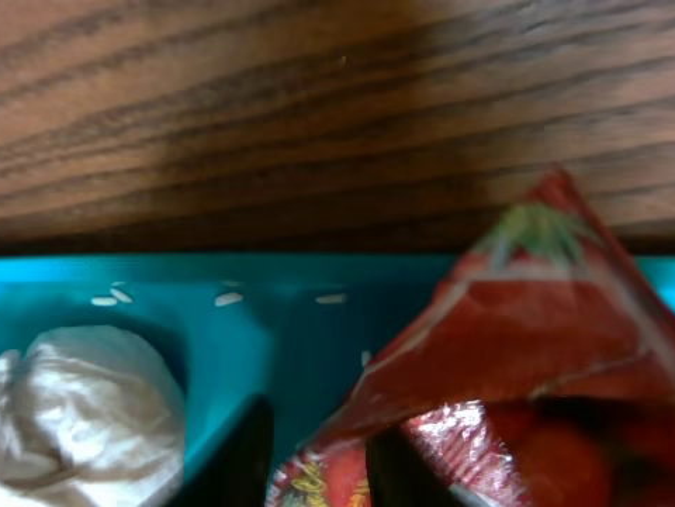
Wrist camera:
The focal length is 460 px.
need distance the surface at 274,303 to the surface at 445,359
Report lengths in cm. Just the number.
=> 4.1
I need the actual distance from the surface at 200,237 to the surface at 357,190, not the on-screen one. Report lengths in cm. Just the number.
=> 3.7
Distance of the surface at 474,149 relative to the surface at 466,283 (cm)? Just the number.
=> 2.6
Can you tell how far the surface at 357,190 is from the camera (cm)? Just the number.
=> 9.3
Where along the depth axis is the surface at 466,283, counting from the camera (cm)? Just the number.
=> 8.0
